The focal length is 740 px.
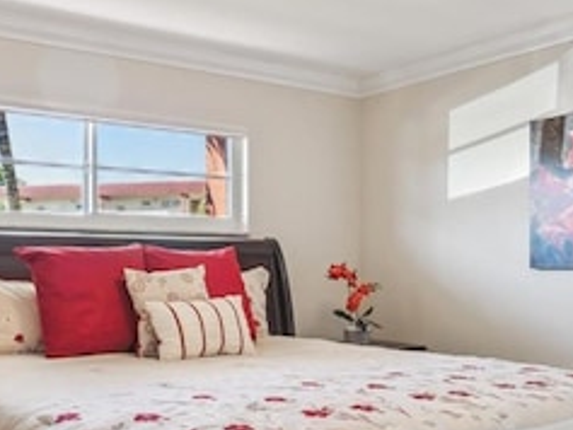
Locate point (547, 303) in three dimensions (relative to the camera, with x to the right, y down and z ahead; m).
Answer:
(1.25, 0.44, 3.76)

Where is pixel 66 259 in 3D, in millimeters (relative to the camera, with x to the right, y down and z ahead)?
(-906, 186, 2959)

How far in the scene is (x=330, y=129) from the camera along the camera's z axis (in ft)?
15.4

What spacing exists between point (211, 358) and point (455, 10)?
2.00 m

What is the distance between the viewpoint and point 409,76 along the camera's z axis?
4.54 m

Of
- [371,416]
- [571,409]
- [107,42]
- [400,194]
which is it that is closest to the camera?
[371,416]

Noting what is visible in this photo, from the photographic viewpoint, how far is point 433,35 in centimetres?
399

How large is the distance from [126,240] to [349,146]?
1742 millimetres

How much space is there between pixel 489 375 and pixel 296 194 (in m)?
2.34

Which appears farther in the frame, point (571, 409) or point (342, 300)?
point (342, 300)

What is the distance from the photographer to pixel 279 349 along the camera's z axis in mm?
3183

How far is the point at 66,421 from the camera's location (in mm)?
1655

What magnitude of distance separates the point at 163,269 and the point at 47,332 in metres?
0.63

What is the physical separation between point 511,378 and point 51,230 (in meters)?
2.25

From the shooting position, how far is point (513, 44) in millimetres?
3984

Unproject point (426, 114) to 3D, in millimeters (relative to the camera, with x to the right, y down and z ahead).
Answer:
(783, -560, 4442)

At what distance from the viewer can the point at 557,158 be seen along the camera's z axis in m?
3.74

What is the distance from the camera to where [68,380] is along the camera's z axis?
2.26 meters

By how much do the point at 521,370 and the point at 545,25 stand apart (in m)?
2.01

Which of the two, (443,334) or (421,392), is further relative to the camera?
(443,334)

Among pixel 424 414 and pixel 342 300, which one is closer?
pixel 424 414

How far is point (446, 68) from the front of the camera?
434 cm

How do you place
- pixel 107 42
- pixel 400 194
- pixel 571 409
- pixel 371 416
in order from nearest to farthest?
pixel 371 416, pixel 571 409, pixel 107 42, pixel 400 194
